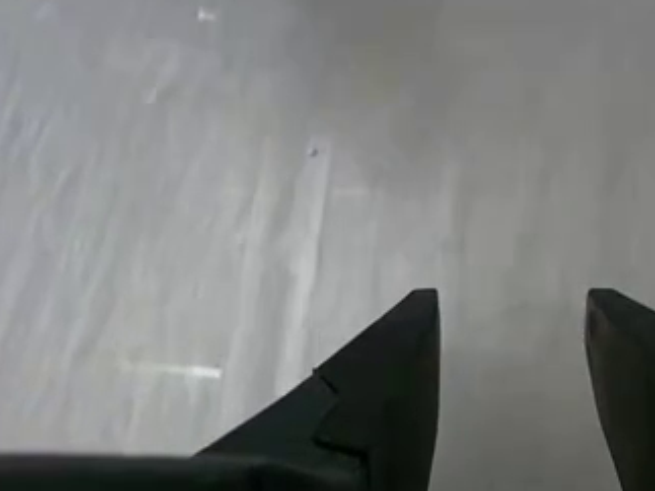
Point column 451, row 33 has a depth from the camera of 10 in.
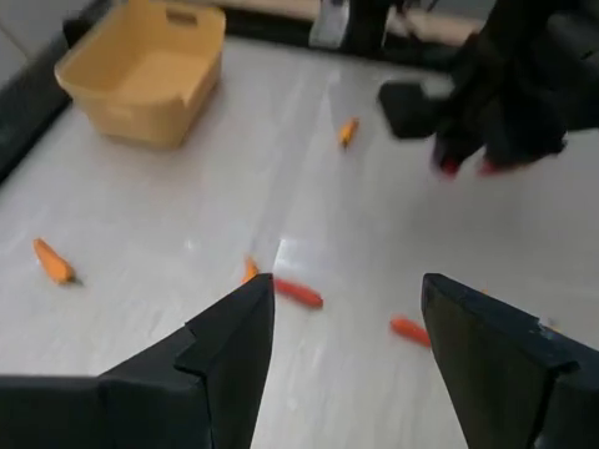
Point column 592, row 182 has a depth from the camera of 20 in.
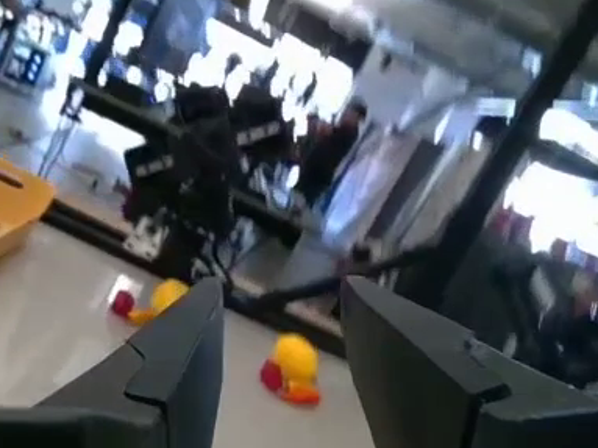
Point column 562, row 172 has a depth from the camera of 155 in.
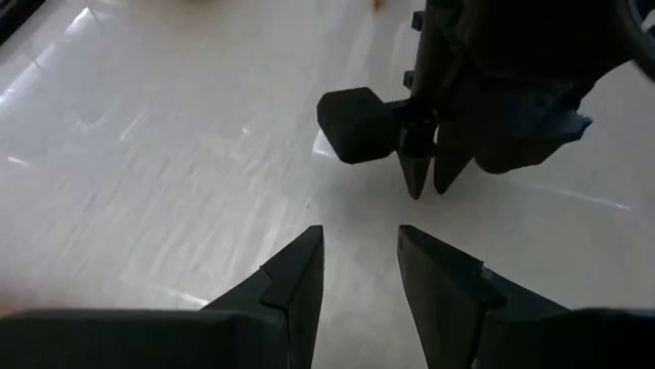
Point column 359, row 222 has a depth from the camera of 11 in.
